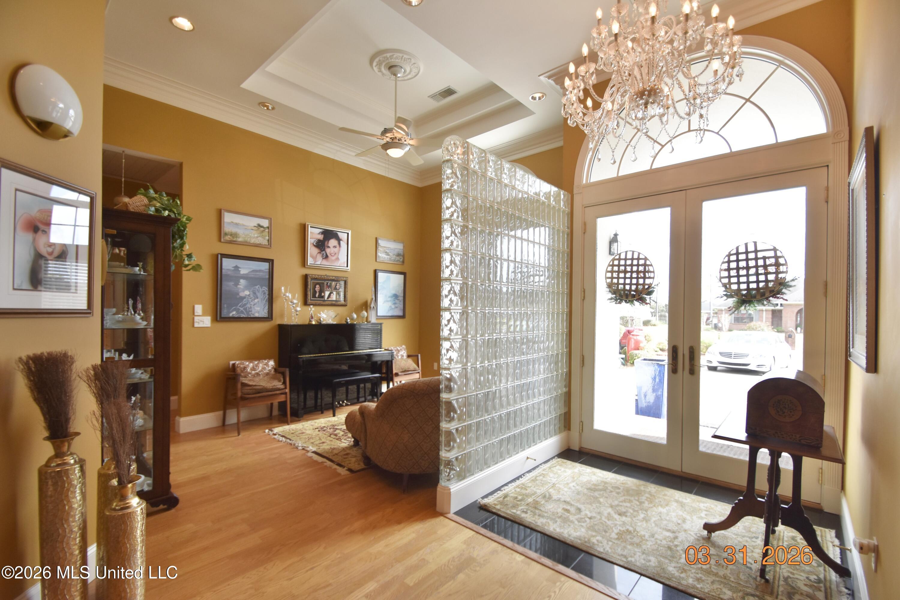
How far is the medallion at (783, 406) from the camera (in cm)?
200.9
